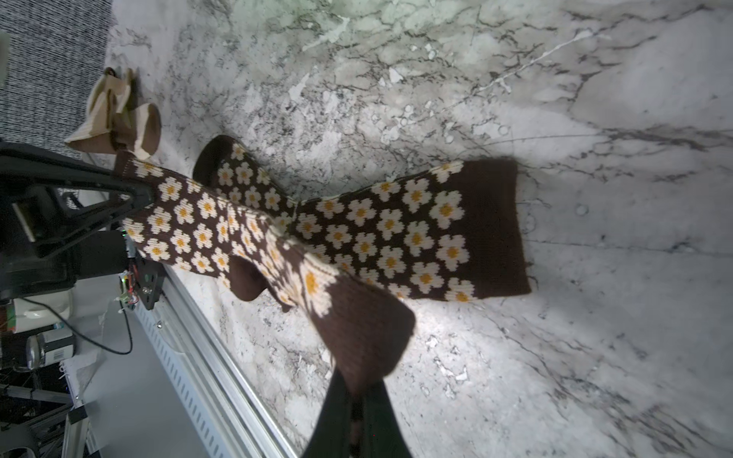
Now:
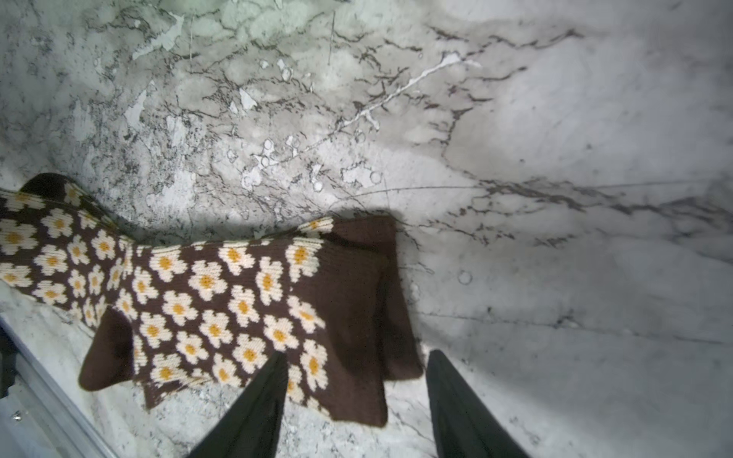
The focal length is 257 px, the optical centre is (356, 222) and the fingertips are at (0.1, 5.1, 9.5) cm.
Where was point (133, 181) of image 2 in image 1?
[287, 141]
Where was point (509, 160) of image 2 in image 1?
[633, 111]
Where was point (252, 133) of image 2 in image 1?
[396, 100]
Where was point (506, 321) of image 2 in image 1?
[619, 247]
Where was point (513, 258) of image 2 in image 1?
[630, 193]
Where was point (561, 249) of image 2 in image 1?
[680, 184]
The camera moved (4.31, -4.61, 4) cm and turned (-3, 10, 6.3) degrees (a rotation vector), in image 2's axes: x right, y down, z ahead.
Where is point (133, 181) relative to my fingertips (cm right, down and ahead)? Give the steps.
Match in image 1: (287, 141)
Lens distortion: small
Corrected for the turn = (287, 141) rotated by (3, -10, -6.3) degrees = (224, 131)
Parallax in x = 224 − 133 = 91 px
Pixels from centre = 224 − 356 = -132 px
Depth = (focal length × move right − pixels from centre × move ahead) / parallax = (257 × 4.31 − (-132) × 4) / 91 = (1107.67 − (-528)) / 91 = 1635.67 / 91 = 18.0 cm
Right of the camera ≈ -15.7 cm
Down from the camera ≈ -2.6 cm
From the fingertips = (right, down, depth) − fingertips = (-15.7, -2.6, 18.0) − (0.1, 5.1, 9.5) = (-15.8, -7.7, 8.5) cm
Between the fingers? no
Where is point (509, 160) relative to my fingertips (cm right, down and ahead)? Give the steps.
Match in image 1: (633, 111)
Lens distortion: small, but non-square pixels can throw off triangulation
Depth ≈ 9.8 cm
Right of the camera ≈ 5.8 cm
Down from the camera ≈ -2.2 cm
From the fingertips = (right, down, depth) − fingertips = (5.8, -2.2, 9.8) − (0.1, 5.1, 9.5) = (5.7, -7.3, 0.3) cm
Between the fingers? no
